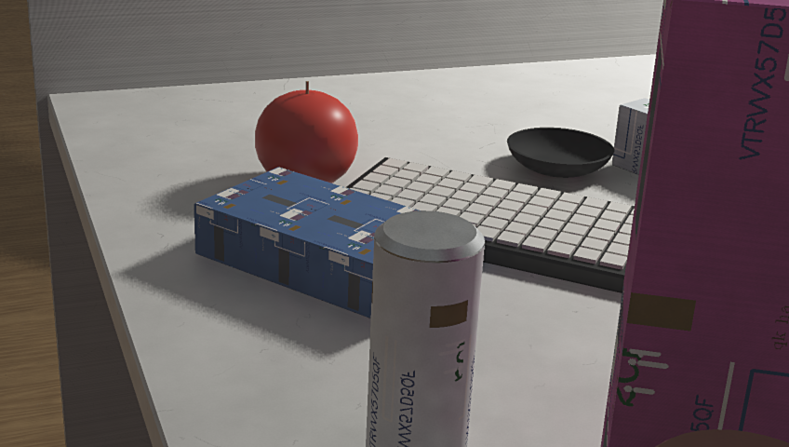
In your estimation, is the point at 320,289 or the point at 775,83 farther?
the point at 320,289

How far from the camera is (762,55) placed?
0.402 m

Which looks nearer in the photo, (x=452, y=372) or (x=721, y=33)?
(x=721, y=33)

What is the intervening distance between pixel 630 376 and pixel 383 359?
139 mm

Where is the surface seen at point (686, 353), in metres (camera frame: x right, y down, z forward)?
(0.115, 0.051, 0.453)

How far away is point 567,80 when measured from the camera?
125.7 cm

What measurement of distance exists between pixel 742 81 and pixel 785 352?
11.1 centimetres

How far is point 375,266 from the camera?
54.9 cm

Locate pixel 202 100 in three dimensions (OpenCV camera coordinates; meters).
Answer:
(-0.191, -0.122, 1.139)

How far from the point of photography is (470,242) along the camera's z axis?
0.539 metres

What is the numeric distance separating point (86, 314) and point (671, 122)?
37.07 inches

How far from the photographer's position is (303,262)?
2.497ft

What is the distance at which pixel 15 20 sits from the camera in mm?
3916

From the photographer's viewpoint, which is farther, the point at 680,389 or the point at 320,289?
the point at 320,289

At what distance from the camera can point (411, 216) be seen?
56.3cm

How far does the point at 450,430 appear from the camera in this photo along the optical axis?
0.571 metres

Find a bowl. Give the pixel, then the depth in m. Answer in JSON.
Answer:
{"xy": [559, 151], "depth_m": 1.033}

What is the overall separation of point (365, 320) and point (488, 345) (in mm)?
82
